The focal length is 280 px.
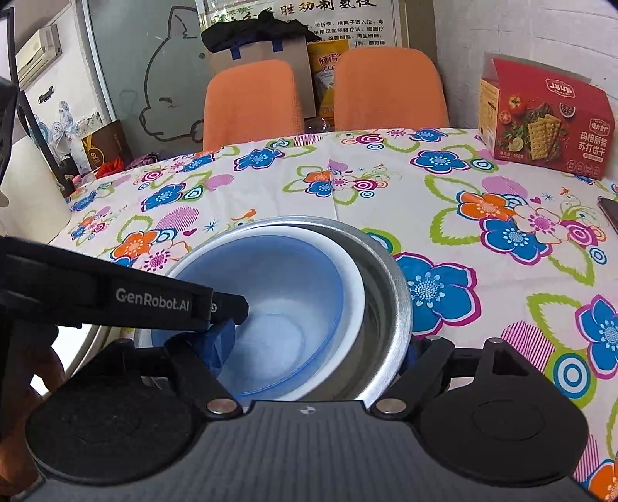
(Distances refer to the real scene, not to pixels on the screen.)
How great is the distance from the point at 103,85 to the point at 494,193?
1988 millimetres

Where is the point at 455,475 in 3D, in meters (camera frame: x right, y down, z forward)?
(0.025, 0.038, 0.033)

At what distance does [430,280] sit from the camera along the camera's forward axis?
0.682 ft

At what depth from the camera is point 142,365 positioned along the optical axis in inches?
3.09

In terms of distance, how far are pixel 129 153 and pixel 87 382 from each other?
1.882 m

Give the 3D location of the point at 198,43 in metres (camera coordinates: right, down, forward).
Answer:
(-0.563, -1.056, 1.103)

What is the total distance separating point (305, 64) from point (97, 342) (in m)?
1.173

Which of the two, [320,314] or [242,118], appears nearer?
[320,314]

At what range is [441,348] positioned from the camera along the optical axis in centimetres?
8.5

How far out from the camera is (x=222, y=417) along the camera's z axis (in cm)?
5.2

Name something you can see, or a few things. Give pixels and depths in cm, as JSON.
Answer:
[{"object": "outer bowl", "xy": [390, 294], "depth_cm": 12.0}, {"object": "cracker box", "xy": [541, 120], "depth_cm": 27.8}, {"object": "blue bowl", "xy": [278, 309], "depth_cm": 15.6}]

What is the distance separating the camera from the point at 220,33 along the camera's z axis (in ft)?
3.020

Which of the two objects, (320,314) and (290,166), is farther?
(290,166)

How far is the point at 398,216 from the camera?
0.900ft

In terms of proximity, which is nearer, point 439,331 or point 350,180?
point 439,331

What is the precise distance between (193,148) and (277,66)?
3.056 feet

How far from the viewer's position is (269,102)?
82.1 cm

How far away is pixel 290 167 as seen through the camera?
397 mm
